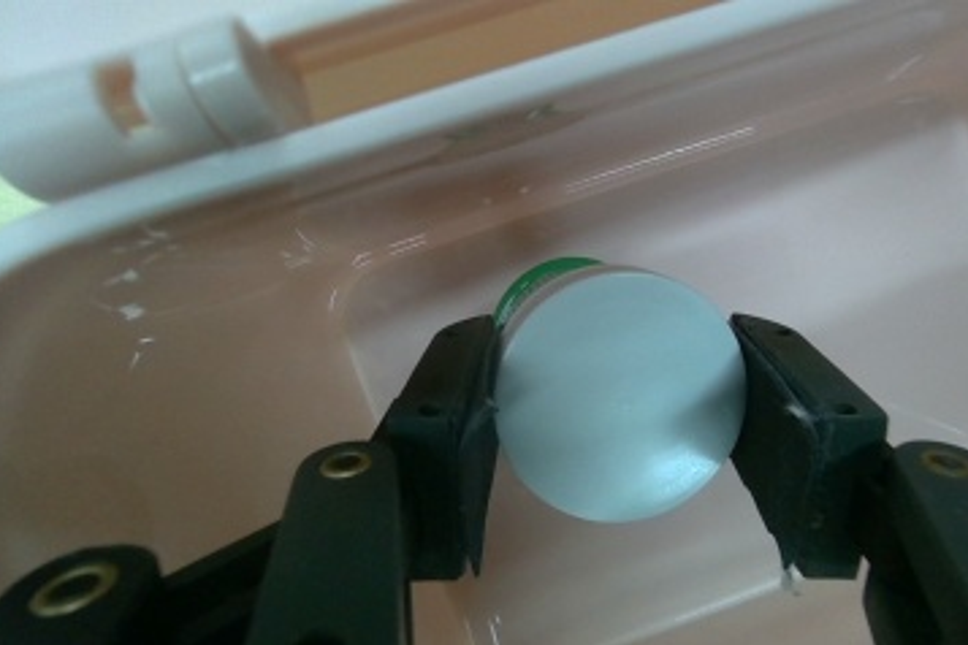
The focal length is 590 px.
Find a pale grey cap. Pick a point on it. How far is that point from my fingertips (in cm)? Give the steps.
Where the fingertips would meet: pixel (606, 364), depth ≈ 11.4 cm
Pale grey cap: pixel (619, 407), depth ≈ 9.0 cm
Forward = object depth - fingertip depth = 9.0 - 11.4 = -2.4 cm
Right of the fingertips ≈ 0.0 cm
Down from the fingertips ≈ 0.5 cm
Straight-line distance = sqrt(forward^2 + right^2 + down^2) = sqrt((-2.4)^2 + 0.0^2 + 0.5^2) = 2.5 cm
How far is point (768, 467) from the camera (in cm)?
8.5
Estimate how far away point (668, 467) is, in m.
0.091
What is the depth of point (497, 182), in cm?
16.7
